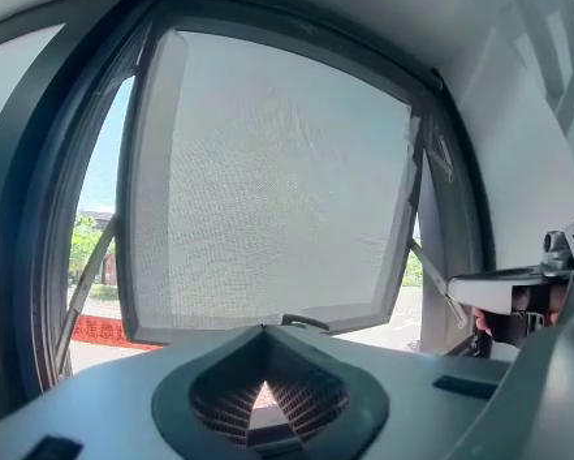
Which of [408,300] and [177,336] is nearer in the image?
[177,336]

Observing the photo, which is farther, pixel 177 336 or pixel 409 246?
pixel 409 246

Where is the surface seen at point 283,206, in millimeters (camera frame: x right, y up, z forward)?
(-9, 57, 472)

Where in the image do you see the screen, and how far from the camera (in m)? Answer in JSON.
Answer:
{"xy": [267, 177], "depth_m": 0.446}

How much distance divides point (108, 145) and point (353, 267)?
685 millimetres

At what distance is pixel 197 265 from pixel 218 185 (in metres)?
0.19

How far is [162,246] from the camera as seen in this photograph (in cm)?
38.6

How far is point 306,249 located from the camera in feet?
1.69

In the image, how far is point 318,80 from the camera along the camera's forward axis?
1.466ft

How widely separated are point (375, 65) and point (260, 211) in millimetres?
492

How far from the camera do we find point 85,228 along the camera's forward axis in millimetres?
248

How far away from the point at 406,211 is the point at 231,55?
2.206 feet

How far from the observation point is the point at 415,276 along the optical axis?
24.33 inches

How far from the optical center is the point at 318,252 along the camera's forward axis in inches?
20.87

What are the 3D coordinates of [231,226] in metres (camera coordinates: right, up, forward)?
(-0.127, 0.009, 0.436)

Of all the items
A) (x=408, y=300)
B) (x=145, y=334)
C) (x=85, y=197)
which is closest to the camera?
(x=85, y=197)

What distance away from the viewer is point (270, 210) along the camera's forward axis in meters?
0.46

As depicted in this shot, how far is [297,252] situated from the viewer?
50.8 centimetres
